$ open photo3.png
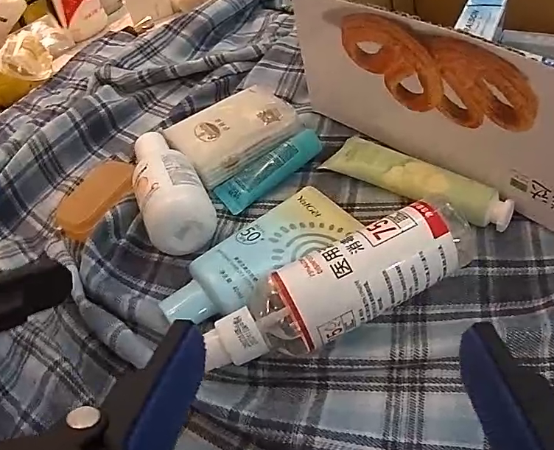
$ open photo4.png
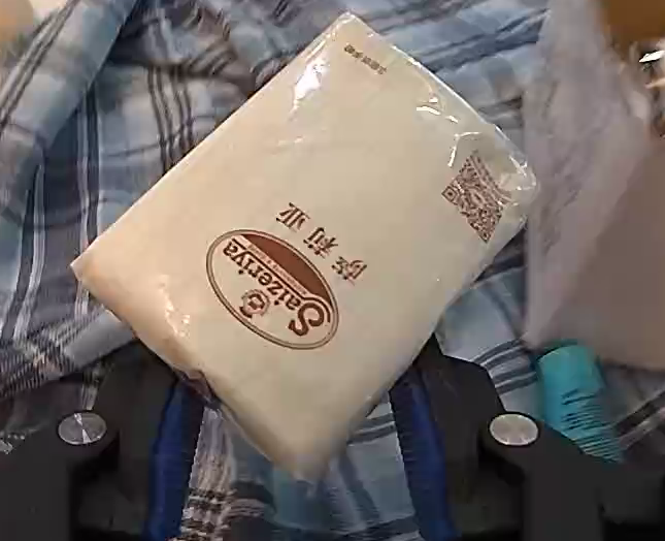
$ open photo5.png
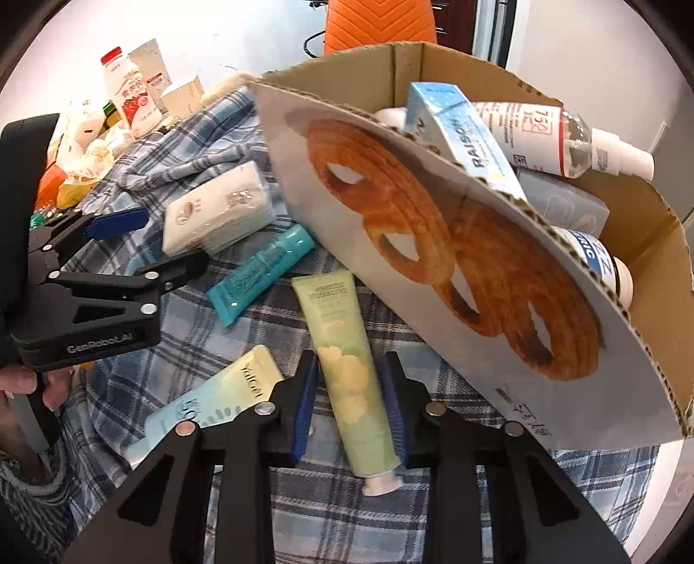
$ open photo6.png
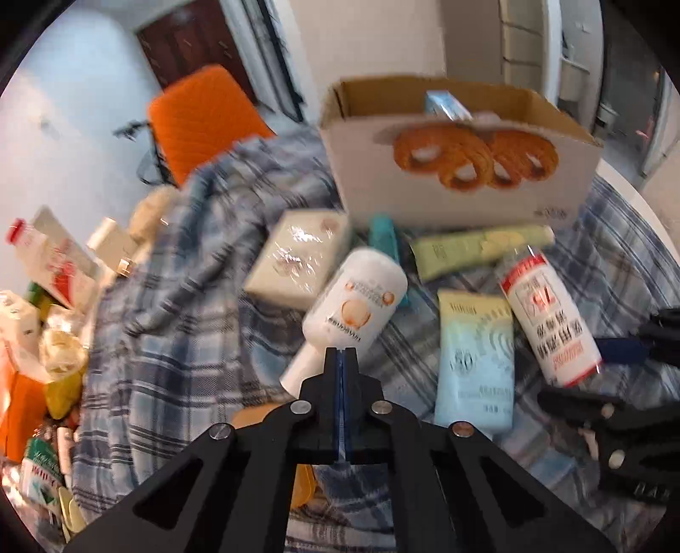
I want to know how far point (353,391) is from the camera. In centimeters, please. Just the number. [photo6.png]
8.9

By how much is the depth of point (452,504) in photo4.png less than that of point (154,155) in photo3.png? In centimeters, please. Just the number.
18.5

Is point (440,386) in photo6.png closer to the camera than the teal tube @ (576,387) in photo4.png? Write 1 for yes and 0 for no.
1

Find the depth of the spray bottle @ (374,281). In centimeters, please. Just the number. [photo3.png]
18.0

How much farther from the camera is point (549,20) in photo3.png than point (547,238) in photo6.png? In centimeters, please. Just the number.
9.2

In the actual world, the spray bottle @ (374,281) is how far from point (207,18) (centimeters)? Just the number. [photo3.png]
35.0

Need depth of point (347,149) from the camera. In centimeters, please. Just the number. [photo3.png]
26.9

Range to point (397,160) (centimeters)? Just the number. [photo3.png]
24.5

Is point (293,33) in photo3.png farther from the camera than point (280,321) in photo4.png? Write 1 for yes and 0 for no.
1

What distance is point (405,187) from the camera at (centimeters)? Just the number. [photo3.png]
23.7

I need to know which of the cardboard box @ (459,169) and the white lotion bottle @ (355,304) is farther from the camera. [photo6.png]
cardboard box

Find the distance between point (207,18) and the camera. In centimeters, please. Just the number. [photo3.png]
41.9

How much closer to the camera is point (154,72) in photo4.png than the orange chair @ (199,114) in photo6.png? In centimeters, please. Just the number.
44.1

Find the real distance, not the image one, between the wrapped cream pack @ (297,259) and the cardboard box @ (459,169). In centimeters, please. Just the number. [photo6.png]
12.5

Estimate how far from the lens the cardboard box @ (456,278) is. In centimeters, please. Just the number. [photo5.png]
7.4

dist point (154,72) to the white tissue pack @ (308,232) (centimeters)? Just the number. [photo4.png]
20.1

